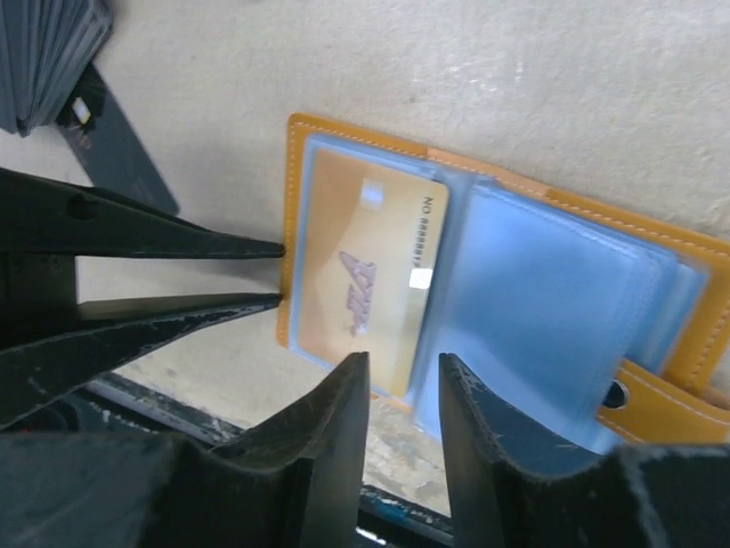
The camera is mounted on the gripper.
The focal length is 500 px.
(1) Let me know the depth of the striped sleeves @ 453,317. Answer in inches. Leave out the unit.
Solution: no striped sleeves in view
(2) Which of the surface at 586,347 and the surface at 265,481 is at the greater distance from the camera?
Solution: surface at 586,347
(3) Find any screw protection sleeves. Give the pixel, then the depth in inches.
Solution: no screw protection sleeves visible
(4) the depth at the blue sleeves @ 554,297? Answer in inches. Leave out the unit.
Solution: 5.4
